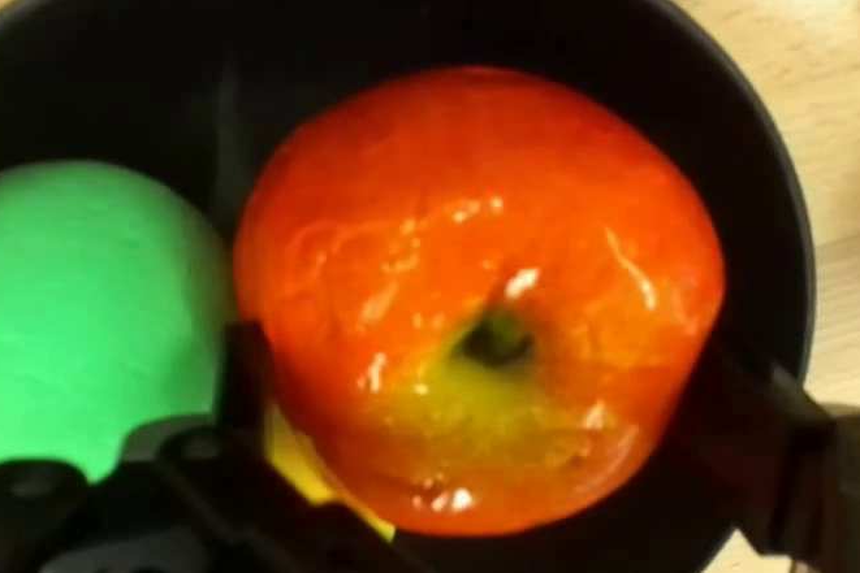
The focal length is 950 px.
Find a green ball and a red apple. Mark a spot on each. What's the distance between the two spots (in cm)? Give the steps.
Green ball: at (59, 309), depth ≈ 14.3 cm
Red apple: at (474, 211), depth ≈ 13.6 cm
Gap in the image plane ≈ 6.3 cm
Depth gap = 14.3 - 13.6 = 0.7 cm
Straight-line distance = √(gap in the image plane² + depth gap²) = √(6.3² + 0.7²) = 6.3 cm
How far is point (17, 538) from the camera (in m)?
0.10
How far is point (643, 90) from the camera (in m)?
0.16
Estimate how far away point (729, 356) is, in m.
0.15
